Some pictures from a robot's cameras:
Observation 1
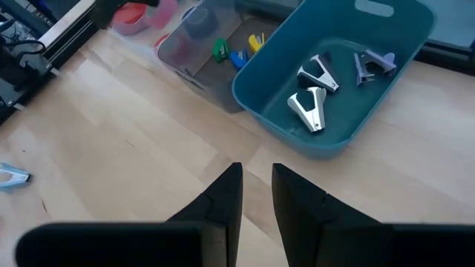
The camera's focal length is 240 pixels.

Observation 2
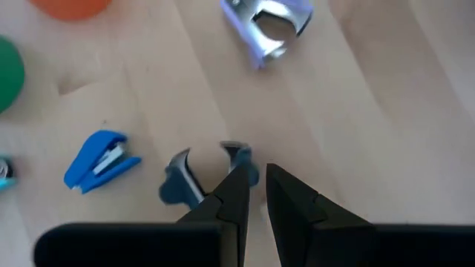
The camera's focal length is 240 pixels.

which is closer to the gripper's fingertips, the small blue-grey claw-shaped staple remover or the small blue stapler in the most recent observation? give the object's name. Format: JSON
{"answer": "small blue-grey claw-shaped staple remover"}
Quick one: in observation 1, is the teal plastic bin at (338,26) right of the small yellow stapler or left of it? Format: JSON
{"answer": "right"}
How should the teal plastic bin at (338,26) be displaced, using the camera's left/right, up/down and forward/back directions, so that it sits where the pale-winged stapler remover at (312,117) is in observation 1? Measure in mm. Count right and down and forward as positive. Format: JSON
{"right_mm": -49, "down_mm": 129, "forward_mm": -37}
